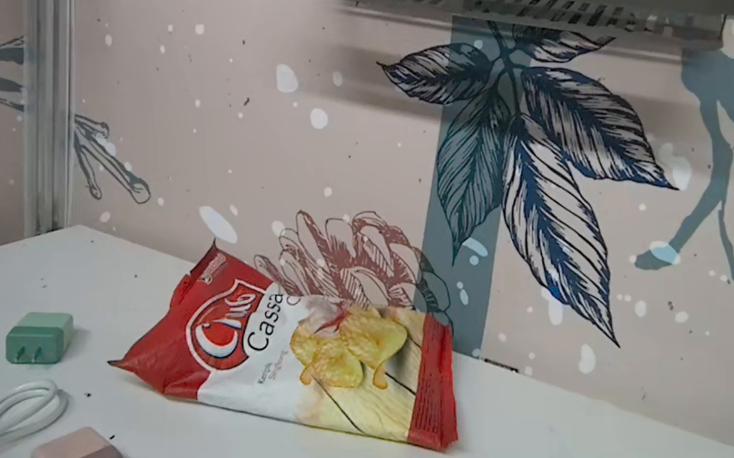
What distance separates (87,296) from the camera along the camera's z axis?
0.708 metres

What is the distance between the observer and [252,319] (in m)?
0.574

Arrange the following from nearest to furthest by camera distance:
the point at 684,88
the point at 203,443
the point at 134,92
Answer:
the point at 203,443, the point at 684,88, the point at 134,92

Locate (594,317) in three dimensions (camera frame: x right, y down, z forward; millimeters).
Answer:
(241, 86, 631)

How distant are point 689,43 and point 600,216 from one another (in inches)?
7.07

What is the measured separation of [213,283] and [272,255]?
0.581 feet

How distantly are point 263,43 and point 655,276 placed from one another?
0.508 meters

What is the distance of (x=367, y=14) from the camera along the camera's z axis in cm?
67.8

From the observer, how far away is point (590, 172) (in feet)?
1.985

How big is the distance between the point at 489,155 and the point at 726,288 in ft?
0.867

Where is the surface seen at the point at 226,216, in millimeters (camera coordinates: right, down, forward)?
(-176, -19, 814)

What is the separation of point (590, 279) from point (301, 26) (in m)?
0.424

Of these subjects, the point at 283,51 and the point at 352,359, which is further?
the point at 283,51

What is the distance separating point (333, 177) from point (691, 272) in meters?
0.403

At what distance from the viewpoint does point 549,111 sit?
611 mm

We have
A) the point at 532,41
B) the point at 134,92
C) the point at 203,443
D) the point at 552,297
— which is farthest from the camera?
the point at 134,92

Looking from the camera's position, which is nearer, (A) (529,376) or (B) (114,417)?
(B) (114,417)

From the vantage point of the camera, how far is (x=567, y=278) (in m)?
0.636

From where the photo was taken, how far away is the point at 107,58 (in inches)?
33.28

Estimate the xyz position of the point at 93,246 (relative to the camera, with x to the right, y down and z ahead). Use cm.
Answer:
(-34.4, 1.6, 82.7)

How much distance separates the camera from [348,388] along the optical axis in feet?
1.733

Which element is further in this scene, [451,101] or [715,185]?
[451,101]

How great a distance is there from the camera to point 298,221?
76.8 centimetres
